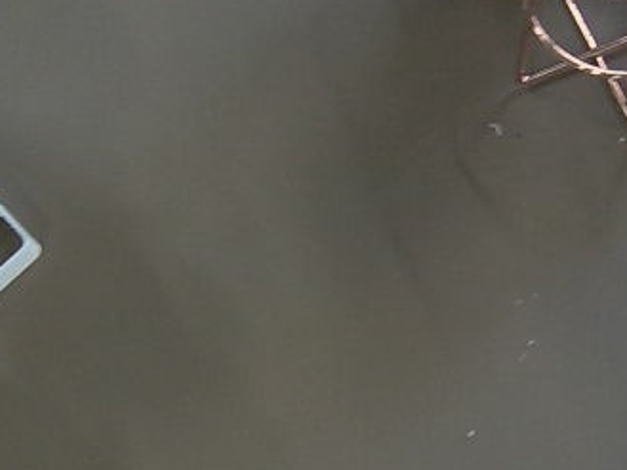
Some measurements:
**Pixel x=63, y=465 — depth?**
40.1 centimeters.

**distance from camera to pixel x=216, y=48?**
45.7 centimeters.

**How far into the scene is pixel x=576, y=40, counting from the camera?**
43.5 centimeters.

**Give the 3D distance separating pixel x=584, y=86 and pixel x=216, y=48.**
18.4 centimeters.

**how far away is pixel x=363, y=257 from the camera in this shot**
41.4 centimeters.

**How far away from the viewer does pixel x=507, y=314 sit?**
39.7 centimeters.

